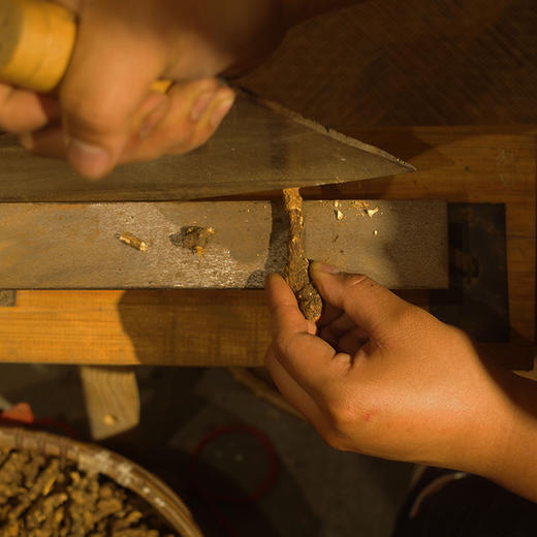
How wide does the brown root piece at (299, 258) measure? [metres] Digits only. 0.011
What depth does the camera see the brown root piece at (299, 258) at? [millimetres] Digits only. 385
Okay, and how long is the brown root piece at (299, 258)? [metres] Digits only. 0.080
